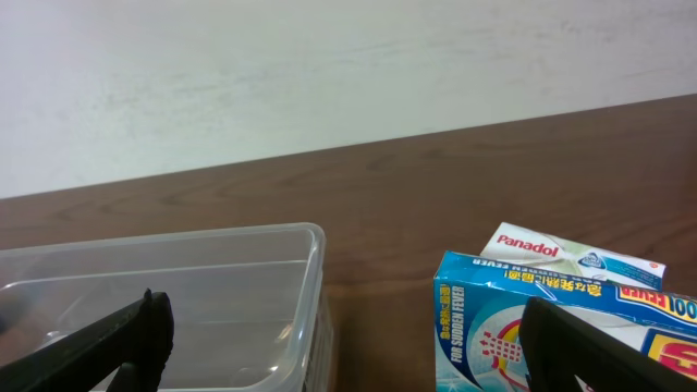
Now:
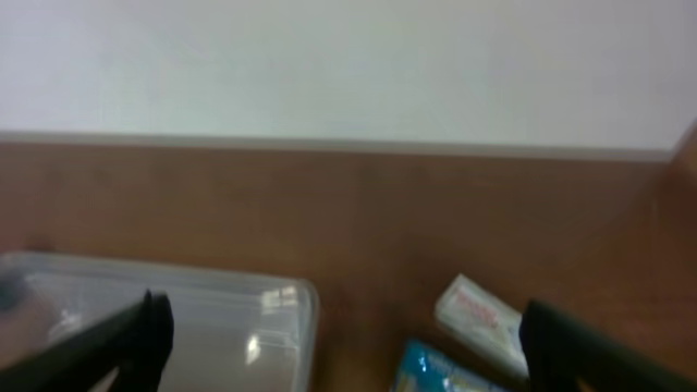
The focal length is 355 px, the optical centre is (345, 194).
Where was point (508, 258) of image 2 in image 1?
[556, 208]
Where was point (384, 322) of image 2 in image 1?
[421, 287]
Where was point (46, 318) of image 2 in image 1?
[41, 330]
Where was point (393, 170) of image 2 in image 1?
[410, 156]
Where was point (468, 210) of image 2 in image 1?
[499, 175]
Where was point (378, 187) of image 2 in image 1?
[396, 172]
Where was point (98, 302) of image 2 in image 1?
[94, 299]
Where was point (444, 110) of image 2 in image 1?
[453, 88]
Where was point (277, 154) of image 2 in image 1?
[288, 162]
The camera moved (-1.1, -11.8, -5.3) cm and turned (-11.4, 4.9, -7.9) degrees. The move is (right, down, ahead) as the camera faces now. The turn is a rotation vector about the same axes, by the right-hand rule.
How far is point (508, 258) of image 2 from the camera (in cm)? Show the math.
In image 1: (556, 208)
Lens distortion: small
Corrected for the turn = (556, 208) rotated by (11.4, -4.9, 7.9) degrees = (519, 164)
Parallax in y = 164 − 258 = -94 px
Pixels from centre = 164 − 194 = -30 px
Depth = (focal length × move down − pixels from centre × move ahead) / parallax = (355 × (-11.8) − (-30) × (-5.3)) / (-94) = (-4189 − 159) / (-94) = -4348 / (-94) = 46.3 cm
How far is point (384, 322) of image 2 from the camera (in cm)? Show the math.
In image 1: (421, 287)
Lens distortion: small
Corrected for the turn = (421, 287) rotated by (11.4, -4.9, 7.9) degrees = (380, 221)
Parallax in y = 221 − 322 = -101 px
Pixels from centre = 221 − 194 = 27 px
Depth = (focal length × move down − pixels from centre × move ahead) / parallax = (355 × (-11.8) − 27 × (-5.3)) / (-101) = (-4189 − (-143.1)) / (-101) = -4045.9 / (-101) = 40.1 cm
